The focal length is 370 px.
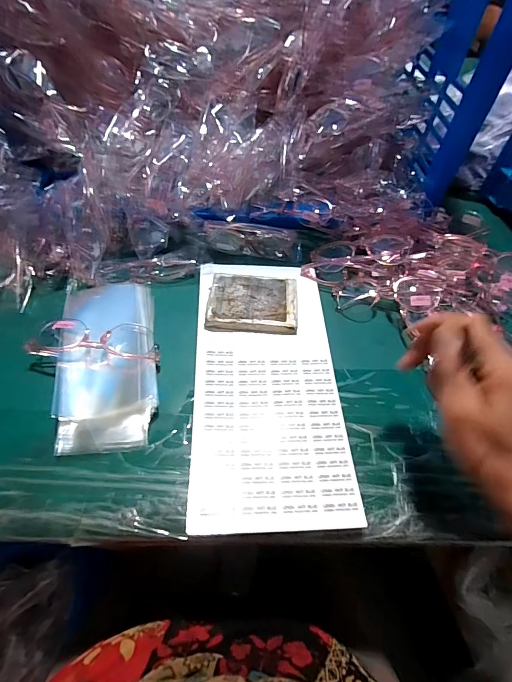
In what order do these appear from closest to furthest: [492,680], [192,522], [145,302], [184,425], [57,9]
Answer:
[192,522] < [184,425] < [145,302] < [57,9] < [492,680]

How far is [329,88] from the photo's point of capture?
1.688ft

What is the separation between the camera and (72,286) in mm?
437

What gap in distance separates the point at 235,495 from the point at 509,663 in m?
0.71

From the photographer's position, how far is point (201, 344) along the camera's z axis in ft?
1.29

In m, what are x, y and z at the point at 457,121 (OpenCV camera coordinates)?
(0.248, -0.270, 0.459)

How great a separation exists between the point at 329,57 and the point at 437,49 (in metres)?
0.14

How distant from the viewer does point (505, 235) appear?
568 millimetres

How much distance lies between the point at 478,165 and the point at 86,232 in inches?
23.86

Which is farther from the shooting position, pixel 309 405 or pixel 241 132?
pixel 241 132

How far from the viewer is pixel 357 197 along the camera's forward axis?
541 millimetres

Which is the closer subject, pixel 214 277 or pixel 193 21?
pixel 214 277

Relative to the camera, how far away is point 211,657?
305mm

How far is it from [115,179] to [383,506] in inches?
19.74

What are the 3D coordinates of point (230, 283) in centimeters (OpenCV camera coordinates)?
(-3.0, -6.7, 43.6)

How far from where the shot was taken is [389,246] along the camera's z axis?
18.53 inches

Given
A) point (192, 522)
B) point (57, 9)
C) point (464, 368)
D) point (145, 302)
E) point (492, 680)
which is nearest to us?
point (464, 368)

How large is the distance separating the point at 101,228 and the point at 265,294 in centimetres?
22.1

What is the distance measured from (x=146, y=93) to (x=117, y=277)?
0.29 meters

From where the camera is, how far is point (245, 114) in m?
0.49

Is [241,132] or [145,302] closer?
[145,302]

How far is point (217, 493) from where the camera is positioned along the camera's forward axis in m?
0.30

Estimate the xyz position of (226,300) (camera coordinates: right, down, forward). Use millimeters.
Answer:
(-33, -45, 422)
